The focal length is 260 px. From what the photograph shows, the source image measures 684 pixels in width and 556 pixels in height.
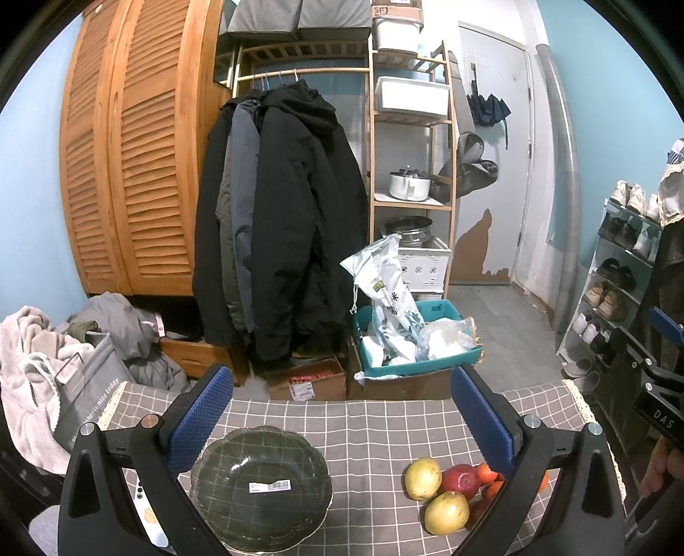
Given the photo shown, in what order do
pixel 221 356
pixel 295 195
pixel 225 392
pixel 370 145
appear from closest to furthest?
pixel 225 392 → pixel 295 195 → pixel 370 145 → pixel 221 356

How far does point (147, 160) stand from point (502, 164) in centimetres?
195.9

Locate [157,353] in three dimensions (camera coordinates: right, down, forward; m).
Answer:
(-0.729, 0.261, 0.839)

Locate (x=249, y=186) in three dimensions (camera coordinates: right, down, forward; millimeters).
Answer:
(-223, -251, 585)

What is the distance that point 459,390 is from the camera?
0.315 feet

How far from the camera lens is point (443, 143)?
3.121ft

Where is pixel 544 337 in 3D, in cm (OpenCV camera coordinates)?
(125.0, 30.2, 122.9)

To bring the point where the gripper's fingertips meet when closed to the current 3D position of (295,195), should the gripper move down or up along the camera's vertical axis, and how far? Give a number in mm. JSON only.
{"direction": "up", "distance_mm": 262}

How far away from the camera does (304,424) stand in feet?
1.51

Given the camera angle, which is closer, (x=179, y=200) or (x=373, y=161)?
(x=179, y=200)

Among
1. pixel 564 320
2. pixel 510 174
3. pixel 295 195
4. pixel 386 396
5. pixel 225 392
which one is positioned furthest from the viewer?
pixel 510 174

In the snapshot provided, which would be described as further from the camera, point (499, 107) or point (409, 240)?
point (499, 107)

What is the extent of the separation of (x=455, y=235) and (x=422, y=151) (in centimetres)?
83.9

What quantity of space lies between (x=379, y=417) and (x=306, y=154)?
2.090 feet

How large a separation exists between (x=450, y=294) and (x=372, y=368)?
50.19 inches

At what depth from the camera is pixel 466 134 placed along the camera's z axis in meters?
0.76

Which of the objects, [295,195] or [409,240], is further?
[409,240]

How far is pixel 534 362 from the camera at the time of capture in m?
1.06

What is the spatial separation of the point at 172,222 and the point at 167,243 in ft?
0.24

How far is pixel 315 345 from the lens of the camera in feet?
3.44

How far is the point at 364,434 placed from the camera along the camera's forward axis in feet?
1.42

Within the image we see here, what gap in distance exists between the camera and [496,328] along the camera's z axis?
1.35m

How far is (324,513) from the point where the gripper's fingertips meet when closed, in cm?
31.6

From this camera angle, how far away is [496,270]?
5.887 ft

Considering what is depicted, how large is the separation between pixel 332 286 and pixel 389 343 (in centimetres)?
22.5

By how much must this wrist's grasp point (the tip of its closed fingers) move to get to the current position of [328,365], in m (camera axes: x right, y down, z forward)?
(-0.042, 0.243, 0.794)

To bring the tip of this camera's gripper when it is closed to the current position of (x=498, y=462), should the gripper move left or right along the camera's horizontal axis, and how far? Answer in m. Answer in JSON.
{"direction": "right", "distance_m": 0.050}
